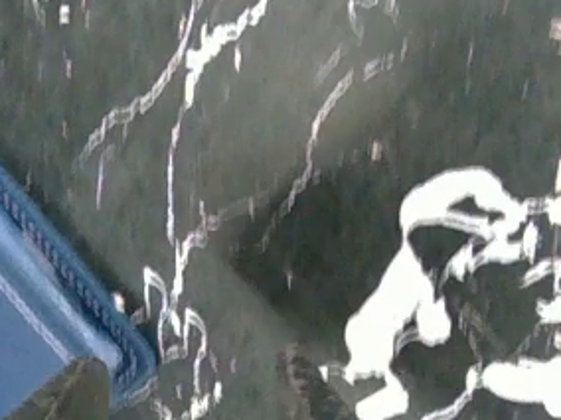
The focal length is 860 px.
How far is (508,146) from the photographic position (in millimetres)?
158

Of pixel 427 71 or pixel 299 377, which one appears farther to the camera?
pixel 427 71

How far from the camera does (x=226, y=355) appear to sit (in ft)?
0.631

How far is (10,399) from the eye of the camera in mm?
194

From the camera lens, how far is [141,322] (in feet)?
0.650

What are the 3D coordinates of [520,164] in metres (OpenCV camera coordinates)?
(0.043, -0.008, 0.158)

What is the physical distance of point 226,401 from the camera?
0.641 feet

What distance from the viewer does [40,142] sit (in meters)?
0.196

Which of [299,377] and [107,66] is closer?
[299,377]

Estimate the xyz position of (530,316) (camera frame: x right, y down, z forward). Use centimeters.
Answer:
(4.7, 2.0, 16.5)

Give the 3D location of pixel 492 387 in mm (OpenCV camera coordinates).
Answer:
(42, 36, 171)

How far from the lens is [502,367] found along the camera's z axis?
169mm

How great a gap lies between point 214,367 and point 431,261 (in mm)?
57

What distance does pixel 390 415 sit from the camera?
0.181m

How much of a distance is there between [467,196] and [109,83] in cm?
7.9

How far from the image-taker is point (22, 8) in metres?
0.188

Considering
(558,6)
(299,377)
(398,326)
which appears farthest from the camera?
(398,326)

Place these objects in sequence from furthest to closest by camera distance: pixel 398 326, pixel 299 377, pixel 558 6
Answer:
pixel 398 326 > pixel 558 6 > pixel 299 377

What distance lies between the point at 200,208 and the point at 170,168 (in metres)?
0.011

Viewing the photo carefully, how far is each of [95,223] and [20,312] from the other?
2.6cm

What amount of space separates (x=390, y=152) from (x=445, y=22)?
0.026 metres
